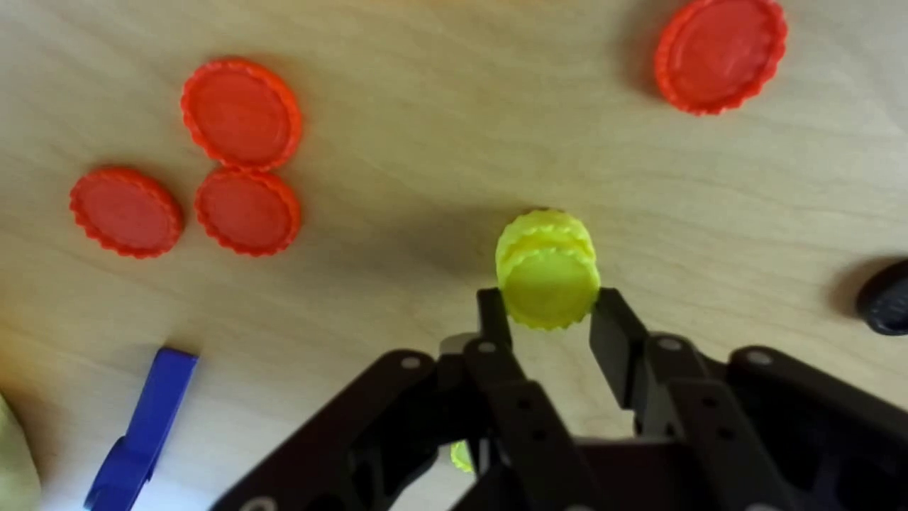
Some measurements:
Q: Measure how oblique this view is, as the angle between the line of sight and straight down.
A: 37°
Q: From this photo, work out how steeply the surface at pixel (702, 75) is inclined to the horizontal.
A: 1°
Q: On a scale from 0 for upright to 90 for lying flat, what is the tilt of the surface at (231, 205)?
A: 90°
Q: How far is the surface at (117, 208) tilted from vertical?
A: 89°
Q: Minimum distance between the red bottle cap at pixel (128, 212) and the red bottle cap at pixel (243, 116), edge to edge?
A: 2.2 centimeters
